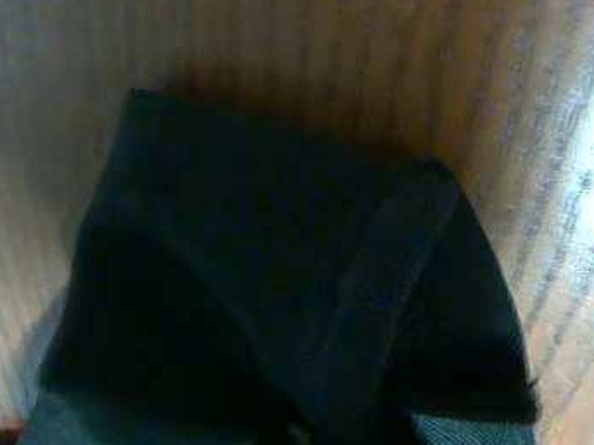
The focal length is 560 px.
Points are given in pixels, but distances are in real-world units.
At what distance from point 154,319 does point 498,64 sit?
0.254ft

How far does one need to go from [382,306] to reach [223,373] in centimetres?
3.8

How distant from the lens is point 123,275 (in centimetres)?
11.1

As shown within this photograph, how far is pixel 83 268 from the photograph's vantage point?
0.375 ft

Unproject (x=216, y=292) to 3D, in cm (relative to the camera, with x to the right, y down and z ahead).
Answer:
(-1.4, 1.3, 10.4)

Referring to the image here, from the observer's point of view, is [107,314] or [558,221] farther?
[107,314]

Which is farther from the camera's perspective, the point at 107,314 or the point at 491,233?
the point at 107,314

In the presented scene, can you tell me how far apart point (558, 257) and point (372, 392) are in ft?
0.127

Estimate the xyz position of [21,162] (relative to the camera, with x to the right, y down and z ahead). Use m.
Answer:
(-0.055, -0.012, 0.117)

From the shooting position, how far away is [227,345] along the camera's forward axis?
106 mm

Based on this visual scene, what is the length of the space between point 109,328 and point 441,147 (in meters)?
0.074

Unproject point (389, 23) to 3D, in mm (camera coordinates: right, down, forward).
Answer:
(14, -29, 82)

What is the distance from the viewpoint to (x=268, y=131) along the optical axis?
0.304ft

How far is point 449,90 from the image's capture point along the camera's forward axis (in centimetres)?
8.4

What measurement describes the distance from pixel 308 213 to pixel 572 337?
0.176 ft

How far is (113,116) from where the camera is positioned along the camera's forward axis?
0.344ft

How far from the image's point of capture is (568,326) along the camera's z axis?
97 millimetres

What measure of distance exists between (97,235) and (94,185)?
1.0cm

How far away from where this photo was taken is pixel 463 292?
92 millimetres

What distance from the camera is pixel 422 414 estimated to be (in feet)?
0.292
